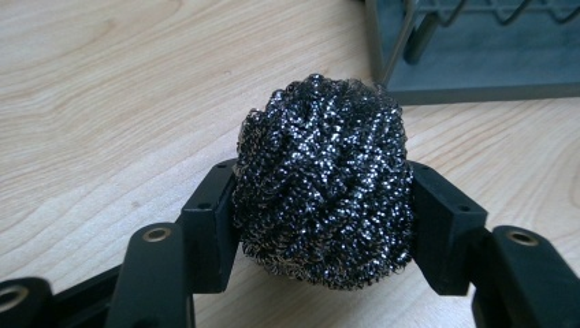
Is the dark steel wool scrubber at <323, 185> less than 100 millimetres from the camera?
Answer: Yes
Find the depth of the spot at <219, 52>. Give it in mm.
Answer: 171
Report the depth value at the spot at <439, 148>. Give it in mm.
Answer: 154
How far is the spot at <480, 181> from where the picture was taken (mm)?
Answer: 147
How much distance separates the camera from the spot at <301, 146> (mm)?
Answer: 72
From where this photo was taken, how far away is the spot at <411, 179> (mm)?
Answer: 82
